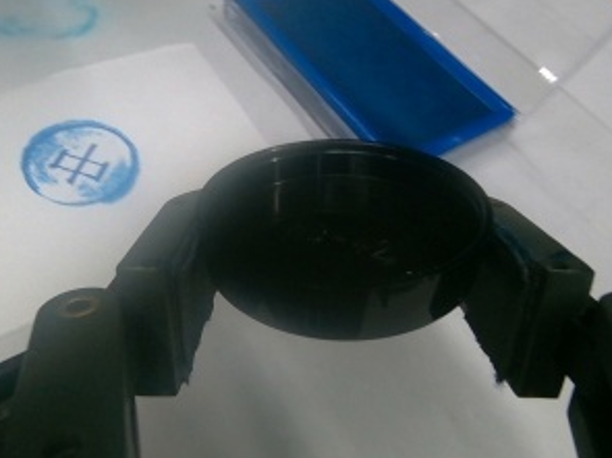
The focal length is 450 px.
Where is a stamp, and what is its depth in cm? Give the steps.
Position in the image: (81, 164)
Edge pixels: (21, 162), (137, 162)
Size in pixels = 137 - 21 = 116 px
Physical size ≈ 4.2 cm
Depth = focal length · physical size / size in pixels = 450 · 4.2 / 116 = 16.3 cm
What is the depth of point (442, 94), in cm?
21.6
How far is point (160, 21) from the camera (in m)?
0.23
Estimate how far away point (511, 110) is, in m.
0.21
